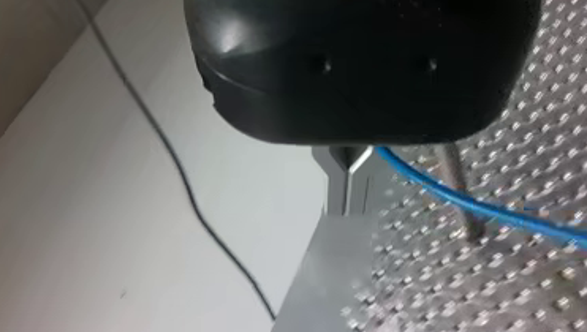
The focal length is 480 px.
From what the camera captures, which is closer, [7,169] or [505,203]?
[505,203]

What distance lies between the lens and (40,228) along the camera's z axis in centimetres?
167.9

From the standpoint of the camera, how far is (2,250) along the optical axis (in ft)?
5.54

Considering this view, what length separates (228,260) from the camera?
4.180 feet

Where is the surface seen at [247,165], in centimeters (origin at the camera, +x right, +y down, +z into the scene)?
(-14.0, -0.2, 146.9)

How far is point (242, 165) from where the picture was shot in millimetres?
1477

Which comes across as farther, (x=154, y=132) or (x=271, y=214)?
(x=154, y=132)

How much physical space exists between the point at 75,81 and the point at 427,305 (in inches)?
86.92

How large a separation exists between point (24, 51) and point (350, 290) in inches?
89.56

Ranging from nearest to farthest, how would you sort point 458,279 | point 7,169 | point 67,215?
1. point 458,279
2. point 67,215
3. point 7,169

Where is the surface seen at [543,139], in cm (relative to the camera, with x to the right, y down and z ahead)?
(17.7, -1.8, 33.8)

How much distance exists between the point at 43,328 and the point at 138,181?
518 mm

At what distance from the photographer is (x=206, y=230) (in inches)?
53.95

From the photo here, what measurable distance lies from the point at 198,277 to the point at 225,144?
46.5cm

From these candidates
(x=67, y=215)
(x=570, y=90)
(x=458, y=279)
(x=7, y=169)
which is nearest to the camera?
(x=458, y=279)

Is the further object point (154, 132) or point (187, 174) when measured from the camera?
point (154, 132)

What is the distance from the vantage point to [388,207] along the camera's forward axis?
357 mm

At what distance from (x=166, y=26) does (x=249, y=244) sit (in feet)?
4.23

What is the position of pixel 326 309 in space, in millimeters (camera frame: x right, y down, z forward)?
(23, 100, 330)

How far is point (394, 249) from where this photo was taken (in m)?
0.34

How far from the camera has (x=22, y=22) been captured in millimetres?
2141

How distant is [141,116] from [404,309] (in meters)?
1.68

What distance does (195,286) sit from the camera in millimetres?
1267
